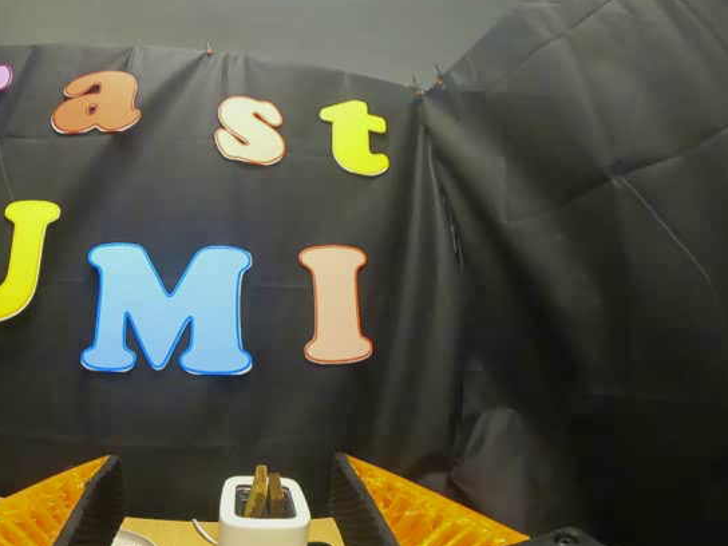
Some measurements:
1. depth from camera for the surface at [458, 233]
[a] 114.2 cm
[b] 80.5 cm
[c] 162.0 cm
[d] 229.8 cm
a
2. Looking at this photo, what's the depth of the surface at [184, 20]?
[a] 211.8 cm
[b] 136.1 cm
a
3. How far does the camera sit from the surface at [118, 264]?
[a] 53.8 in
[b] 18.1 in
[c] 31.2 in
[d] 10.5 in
c
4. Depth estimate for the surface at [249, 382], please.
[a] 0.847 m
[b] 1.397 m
a
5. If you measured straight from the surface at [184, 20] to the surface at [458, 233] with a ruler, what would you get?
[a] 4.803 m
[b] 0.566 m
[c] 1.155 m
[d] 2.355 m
d
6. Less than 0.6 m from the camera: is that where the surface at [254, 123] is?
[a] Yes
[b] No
b
